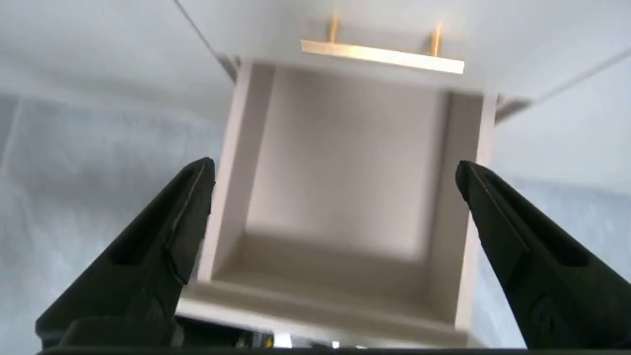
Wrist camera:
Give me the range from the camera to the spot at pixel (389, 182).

Roughly 58.5 centimetres from the viewpoint.

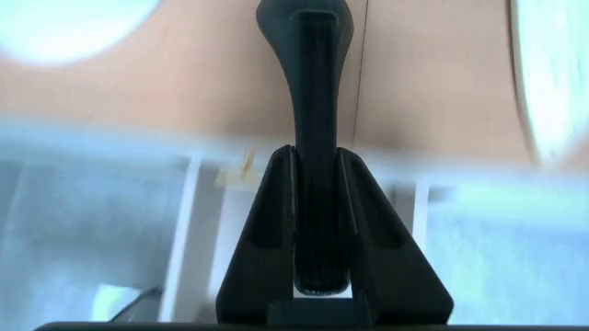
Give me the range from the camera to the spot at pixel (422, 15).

Roughly 21.5 centimetres from the viewpoint.

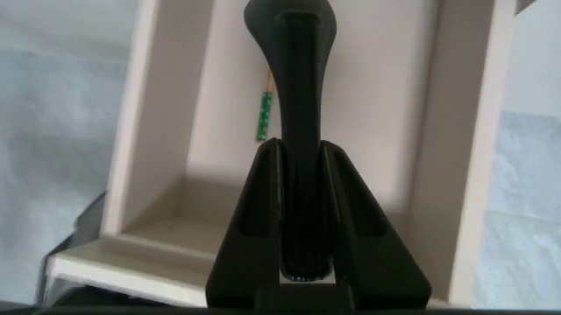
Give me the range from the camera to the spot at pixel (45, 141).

Roughly 91.1 centimetres from the viewpoint.

